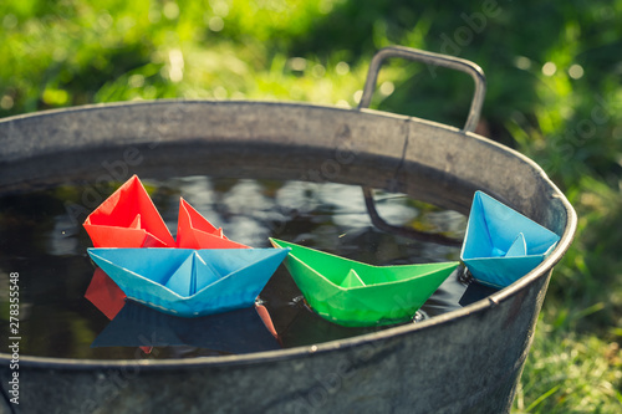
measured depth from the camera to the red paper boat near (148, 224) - 37.6 in.
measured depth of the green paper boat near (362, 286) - 32.9 in.
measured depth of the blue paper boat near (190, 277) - 33.7 in.
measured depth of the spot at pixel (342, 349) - 29.5 in.
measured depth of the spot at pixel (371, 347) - 30.0 in.
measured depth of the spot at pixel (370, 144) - 47.5 in.
